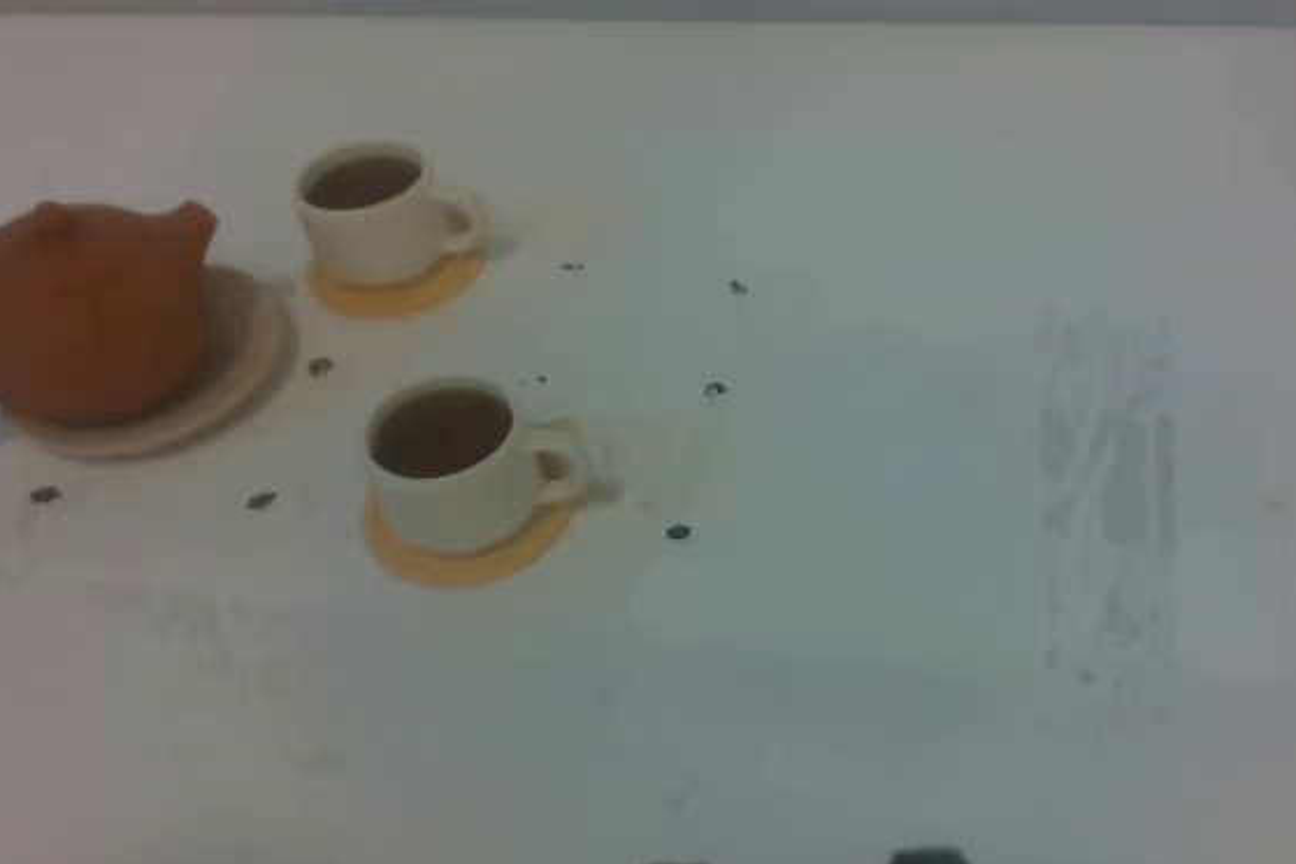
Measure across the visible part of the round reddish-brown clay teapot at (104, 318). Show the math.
Actual span ≈ 7.8 cm
Edges: (104, 207), (104, 421)
Span in the image = 421 − 207 = 214 px
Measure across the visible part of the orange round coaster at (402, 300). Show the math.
Actual span ≈ 6.4 cm
Edges: (312, 291), (470, 285)
Span in the image = √((470 − 312)² + (291 − 285)²) = 158 px
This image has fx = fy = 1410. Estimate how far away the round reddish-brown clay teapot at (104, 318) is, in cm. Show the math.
Distance = focal length × actual span / span in the image = 1410 × 7.8 / 214 = 51.4 cm
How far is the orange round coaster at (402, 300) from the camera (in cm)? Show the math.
Distance = focal length × actual span / span in the image = 1410 × 6.4 / 158 = 57.1 cm
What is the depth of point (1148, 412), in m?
0.501
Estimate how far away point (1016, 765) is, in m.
0.408
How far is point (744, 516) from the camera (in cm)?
48.3
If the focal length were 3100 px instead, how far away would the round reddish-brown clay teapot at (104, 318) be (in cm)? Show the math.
Distance = focal length × actual span / span in the image = 3100 × 7.8 / 214 = 113.0 cm
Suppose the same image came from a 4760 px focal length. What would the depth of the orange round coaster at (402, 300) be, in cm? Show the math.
Distance = focal length × actual span / span in the image = 4760 × 6.4 / 158 = 192.8 cm
